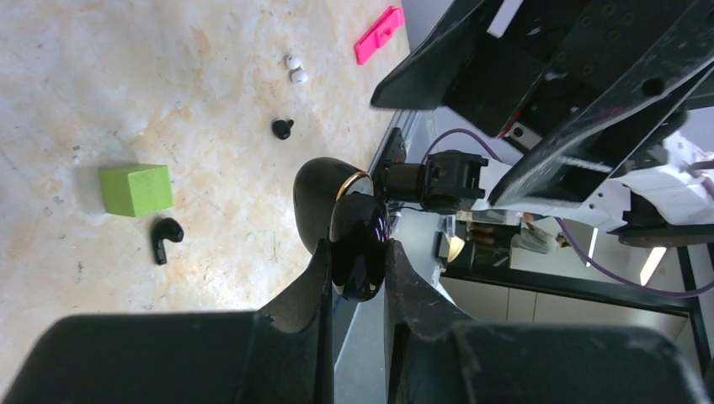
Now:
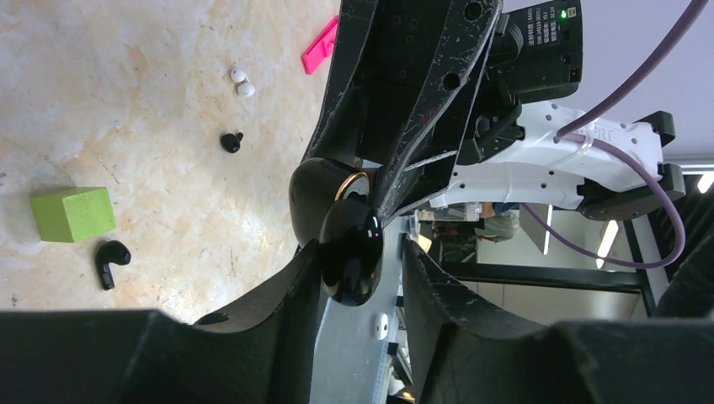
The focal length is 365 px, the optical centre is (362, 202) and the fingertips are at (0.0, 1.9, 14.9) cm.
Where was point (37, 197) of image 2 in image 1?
[105, 171]
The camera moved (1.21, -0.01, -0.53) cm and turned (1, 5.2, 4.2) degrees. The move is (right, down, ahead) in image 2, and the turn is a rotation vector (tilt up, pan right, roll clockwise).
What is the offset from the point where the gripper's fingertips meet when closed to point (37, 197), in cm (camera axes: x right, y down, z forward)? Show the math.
Same point in image 1: (105, 171)
Lens distortion: small
With the camera's turn undone = (105, 171) rotated by (-1, -5.2, -4.2) degrees = (51, 197)
Shift in x = 51 - 37 = 14 px
Pixels from centre = 51 - 362 = -311 px
Depth = (focal length × move right - pixels from centre × move ahead) / shift = (365 × 1.21 - (-311) × (-0.53)) / 14 = (441.65 - 164.83) / 14 = 276.82 / 14 = 19.8 cm
Right of the camera ≈ -17.9 cm
Down from the camera ≈ -0.3 cm
Offset = (right, down, depth) - fingertips = (-17.9, -0.3, 19.8) - (0.0, 1.9, 14.9) = (-17.9, -2.2, 4.9) cm
Is that point where the fingertips would close? no
